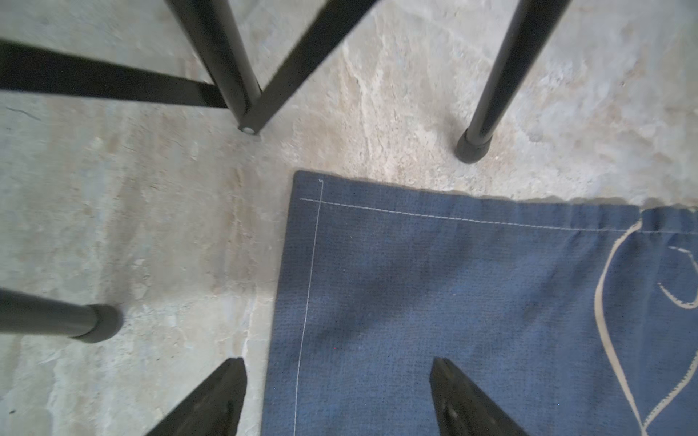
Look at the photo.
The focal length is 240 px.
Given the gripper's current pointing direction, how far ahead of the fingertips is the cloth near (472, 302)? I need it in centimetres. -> Roughly 5.7 cm
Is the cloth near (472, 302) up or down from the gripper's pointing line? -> Down
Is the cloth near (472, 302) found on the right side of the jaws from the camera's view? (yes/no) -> Yes
